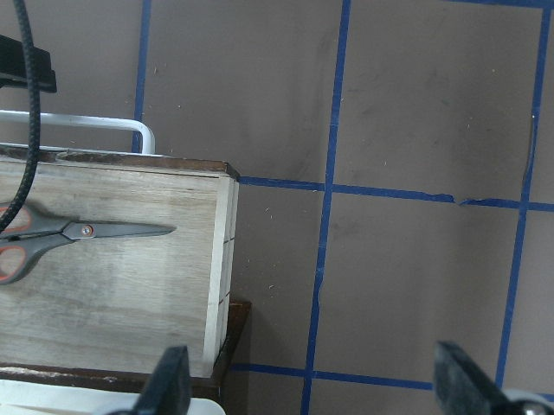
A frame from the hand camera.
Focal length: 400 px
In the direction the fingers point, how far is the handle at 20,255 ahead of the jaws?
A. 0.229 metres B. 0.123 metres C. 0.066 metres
A

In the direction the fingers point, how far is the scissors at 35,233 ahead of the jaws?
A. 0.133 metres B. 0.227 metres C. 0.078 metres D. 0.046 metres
B

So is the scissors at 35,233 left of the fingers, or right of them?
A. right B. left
B

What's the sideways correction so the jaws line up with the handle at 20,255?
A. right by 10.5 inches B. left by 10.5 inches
B

